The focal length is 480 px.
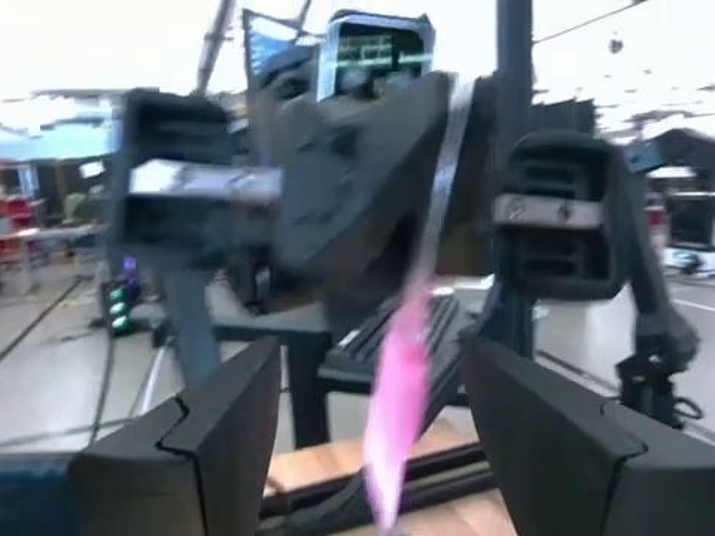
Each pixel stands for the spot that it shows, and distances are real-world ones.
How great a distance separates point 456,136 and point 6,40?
5.729 meters

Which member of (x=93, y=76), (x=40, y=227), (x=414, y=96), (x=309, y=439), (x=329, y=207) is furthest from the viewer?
(x=40, y=227)

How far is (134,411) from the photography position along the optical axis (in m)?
2.717

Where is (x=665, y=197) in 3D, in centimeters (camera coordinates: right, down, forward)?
(270.1, -62.3, 437.7)

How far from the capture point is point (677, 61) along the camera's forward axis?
15.026ft

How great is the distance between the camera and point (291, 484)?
0.616 meters

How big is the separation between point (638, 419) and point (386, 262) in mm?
106

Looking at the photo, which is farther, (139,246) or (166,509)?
(139,246)

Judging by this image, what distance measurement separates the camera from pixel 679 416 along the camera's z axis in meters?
0.699

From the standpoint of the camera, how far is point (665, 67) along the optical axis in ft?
15.127

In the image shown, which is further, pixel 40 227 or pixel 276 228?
pixel 40 227

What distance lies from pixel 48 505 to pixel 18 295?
6.115 m

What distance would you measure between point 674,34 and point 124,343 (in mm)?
5538

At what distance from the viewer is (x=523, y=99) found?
506mm

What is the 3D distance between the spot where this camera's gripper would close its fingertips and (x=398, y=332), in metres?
0.028

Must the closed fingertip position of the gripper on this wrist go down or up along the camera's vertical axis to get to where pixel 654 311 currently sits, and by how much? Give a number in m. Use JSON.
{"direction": "down", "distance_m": 0.041}

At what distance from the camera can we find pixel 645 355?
0.693 m

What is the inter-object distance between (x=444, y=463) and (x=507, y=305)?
232 millimetres

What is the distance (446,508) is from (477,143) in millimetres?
563

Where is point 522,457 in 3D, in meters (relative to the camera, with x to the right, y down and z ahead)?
(0.028, 0.032, 0.082)

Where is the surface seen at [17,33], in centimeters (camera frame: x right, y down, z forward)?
(-316.4, -218.3, 428.2)

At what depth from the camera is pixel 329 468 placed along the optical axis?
0.651 meters

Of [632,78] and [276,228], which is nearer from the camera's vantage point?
[276,228]

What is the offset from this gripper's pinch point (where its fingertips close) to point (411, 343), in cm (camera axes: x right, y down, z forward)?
(1.1, 0.1, 2.3)

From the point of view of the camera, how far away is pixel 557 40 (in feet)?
15.558

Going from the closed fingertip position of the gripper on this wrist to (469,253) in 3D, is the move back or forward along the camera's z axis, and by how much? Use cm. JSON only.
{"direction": "forward", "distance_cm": 4.8}

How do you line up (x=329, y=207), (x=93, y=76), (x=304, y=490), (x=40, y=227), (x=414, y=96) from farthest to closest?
(x=40, y=227) → (x=93, y=76) → (x=304, y=490) → (x=329, y=207) → (x=414, y=96)
